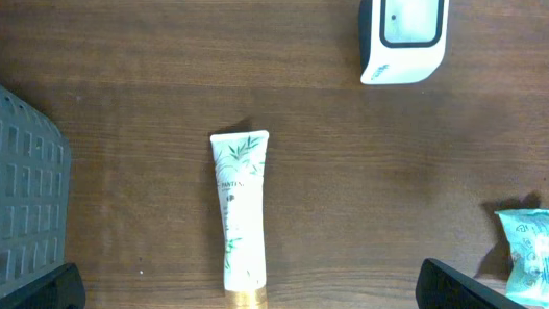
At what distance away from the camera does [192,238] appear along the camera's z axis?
41.9 centimetres

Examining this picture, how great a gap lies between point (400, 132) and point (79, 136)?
1.386 feet

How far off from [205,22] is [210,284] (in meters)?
0.347

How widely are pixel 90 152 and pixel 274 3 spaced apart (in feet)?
1.047

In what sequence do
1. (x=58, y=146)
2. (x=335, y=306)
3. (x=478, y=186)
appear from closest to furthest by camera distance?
(x=58, y=146)
(x=335, y=306)
(x=478, y=186)

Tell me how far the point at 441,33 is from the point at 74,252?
517 millimetres

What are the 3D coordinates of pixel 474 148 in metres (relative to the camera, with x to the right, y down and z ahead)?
(0.266, -0.008, 0.466)

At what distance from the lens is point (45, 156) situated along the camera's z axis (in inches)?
13.73

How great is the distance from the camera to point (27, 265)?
31.5 cm

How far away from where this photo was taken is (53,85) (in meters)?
0.431

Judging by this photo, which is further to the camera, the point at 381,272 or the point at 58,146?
the point at 381,272

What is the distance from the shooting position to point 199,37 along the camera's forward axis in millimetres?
457

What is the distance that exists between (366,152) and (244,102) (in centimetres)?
17.4

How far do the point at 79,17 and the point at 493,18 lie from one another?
57.6 centimetres

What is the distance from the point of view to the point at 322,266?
1.402ft

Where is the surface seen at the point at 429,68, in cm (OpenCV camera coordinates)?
(19.1, -10.7, 43.0)

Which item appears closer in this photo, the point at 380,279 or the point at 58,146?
the point at 58,146

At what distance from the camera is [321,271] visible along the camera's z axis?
0.427 metres

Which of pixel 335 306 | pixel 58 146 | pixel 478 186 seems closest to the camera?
pixel 58 146

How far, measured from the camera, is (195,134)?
0.438m

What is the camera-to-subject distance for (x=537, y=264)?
41.1 centimetres

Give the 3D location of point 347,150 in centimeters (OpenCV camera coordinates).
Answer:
(9.5, -0.5, 45.1)
